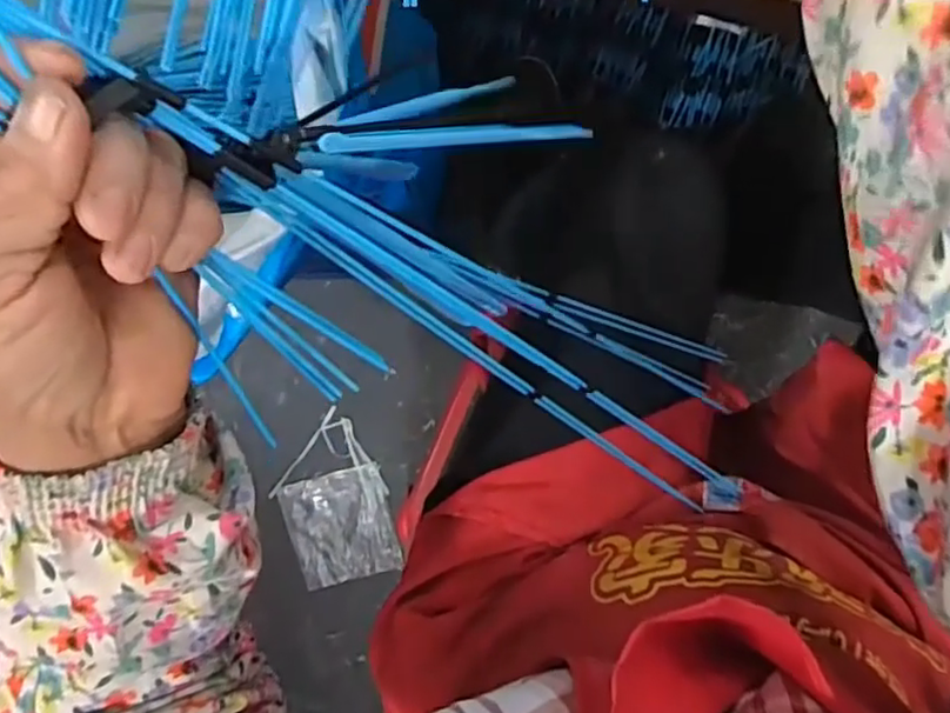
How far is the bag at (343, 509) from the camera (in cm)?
111.5
